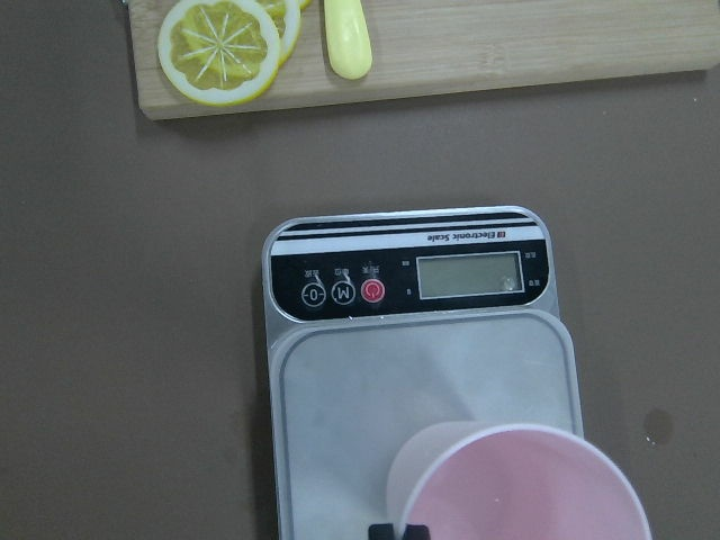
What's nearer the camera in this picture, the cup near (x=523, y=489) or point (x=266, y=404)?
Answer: the cup near (x=523, y=489)
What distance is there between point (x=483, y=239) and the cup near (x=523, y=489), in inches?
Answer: 4.6 in
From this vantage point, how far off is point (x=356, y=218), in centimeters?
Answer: 26.0 cm
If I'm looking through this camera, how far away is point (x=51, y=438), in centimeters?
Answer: 25.1 cm
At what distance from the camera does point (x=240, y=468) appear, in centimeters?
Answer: 26.0 cm
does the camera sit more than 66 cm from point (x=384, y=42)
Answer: nope
